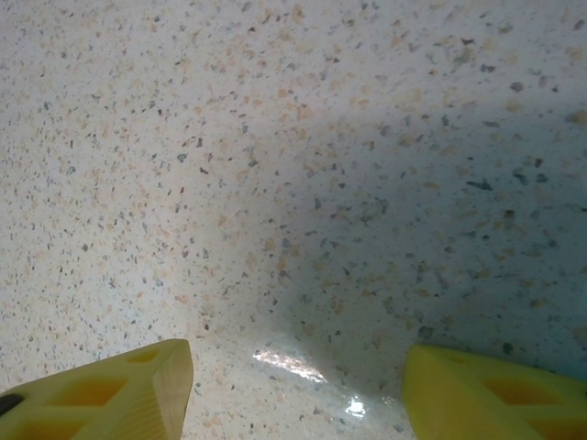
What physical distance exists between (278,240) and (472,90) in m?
0.07

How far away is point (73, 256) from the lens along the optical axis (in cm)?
16.5

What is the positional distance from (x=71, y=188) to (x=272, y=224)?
0.11 m

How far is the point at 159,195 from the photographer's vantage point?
135mm

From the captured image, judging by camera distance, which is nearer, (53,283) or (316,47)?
(316,47)

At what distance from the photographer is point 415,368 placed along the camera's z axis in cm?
8.9

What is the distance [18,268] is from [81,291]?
0.06m

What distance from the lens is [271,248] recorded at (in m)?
0.11

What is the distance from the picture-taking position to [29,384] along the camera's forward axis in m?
0.07

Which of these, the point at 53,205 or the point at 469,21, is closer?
the point at 469,21

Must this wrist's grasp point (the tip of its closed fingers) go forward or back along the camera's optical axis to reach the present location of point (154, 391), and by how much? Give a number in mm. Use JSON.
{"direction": "back", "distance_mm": 22}

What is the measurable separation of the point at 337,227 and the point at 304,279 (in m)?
0.02

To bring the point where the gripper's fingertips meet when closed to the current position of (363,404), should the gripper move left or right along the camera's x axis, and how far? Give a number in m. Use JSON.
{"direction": "right", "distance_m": 0.017}

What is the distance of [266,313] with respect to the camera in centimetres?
11.3

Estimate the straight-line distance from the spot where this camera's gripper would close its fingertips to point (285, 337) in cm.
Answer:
1.7

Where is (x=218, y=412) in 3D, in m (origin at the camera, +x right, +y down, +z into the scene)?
(-0.026, 0.065, 0.124)

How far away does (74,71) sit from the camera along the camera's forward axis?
0.529ft

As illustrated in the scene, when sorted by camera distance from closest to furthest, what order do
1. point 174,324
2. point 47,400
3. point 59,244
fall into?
point 47,400, point 174,324, point 59,244

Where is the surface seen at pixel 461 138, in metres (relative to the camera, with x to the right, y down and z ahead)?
(0.039, -0.020, 0.084)

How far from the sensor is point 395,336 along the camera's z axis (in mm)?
93

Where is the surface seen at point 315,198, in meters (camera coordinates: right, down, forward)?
(0.006, -0.007, 0.104)

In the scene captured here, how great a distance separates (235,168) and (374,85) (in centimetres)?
5.0

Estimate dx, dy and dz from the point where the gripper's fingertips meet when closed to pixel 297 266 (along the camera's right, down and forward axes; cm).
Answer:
(-0.1, -2.2, 1.4)

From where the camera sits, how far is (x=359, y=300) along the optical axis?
0.320 feet

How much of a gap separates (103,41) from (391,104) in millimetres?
130

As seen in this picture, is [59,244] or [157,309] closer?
[157,309]

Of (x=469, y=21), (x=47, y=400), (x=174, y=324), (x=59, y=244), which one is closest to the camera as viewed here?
(x=47, y=400)
